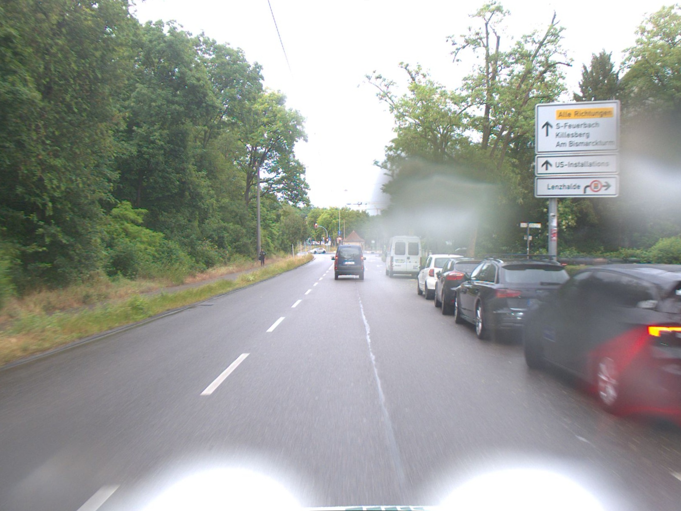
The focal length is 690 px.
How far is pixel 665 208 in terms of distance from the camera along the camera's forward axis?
122 feet

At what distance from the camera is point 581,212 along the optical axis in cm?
3748

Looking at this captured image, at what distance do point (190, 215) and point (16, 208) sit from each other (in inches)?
808

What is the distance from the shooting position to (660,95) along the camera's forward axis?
35626 millimetres

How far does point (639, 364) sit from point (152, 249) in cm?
3562

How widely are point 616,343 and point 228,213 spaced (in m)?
67.6

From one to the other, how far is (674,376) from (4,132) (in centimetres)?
1905

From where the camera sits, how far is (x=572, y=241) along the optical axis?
37.6 m

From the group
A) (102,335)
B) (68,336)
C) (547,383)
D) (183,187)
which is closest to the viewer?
(547,383)

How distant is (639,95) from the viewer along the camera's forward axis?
1498 inches

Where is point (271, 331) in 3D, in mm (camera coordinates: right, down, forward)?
(-1323, 1392, 13189)

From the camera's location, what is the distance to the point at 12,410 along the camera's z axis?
6.89 m

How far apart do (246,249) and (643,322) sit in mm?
66542

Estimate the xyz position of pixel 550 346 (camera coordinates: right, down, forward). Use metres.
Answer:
(2.78, 1.15, 9.00)

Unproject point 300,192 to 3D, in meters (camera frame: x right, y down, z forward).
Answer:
(-4.54, -6.85, 78.72)

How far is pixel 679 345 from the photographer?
5.97 meters

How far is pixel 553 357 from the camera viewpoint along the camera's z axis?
9307 mm

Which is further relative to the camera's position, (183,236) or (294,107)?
(294,107)

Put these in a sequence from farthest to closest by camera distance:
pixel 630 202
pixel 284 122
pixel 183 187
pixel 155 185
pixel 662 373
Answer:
pixel 284 122, pixel 183 187, pixel 155 185, pixel 630 202, pixel 662 373

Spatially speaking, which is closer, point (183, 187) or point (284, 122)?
point (183, 187)

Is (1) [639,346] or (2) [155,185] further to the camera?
(2) [155,185]

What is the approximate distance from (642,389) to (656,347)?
406mm

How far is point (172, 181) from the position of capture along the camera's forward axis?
4302 cm
